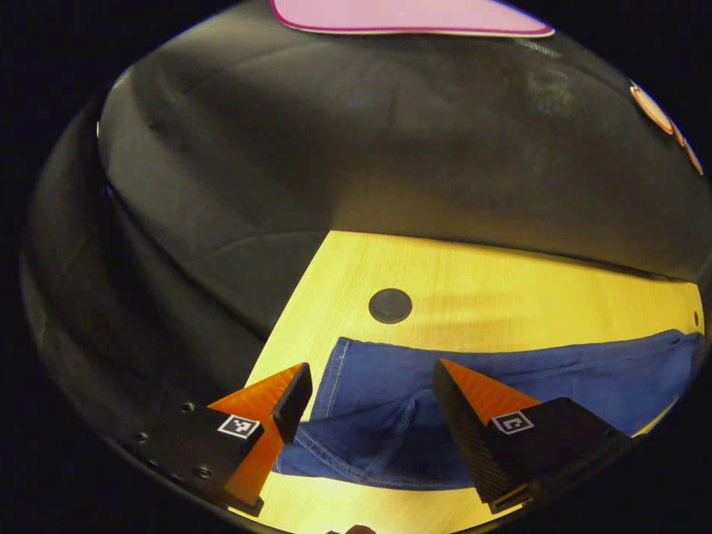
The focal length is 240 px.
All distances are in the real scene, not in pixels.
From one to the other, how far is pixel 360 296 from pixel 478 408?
10.73 inches

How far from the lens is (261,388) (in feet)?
0.347

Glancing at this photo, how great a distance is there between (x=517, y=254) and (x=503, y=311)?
0.148m

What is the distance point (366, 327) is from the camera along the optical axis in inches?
12.31

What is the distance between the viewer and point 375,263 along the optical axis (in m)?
0.387

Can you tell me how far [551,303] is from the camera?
0.276 metres

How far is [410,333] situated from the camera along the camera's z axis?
0.298m

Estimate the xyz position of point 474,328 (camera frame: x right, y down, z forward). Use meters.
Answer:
(0.159, 0.095, 0.282)

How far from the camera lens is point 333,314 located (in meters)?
0.334

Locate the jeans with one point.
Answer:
(526,371)

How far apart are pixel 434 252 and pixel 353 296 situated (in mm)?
163

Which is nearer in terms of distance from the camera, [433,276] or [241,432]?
[241,432]

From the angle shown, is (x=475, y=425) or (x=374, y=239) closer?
(x=475, y=425)

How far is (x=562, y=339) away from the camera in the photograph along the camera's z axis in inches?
9.21

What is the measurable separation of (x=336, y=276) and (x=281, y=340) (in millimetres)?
144

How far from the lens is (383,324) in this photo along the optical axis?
31.3 centimetres

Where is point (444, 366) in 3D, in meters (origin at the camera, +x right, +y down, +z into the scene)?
(0.056, 0.072, 0.133)

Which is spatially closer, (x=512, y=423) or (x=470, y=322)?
(x=512, y=423)
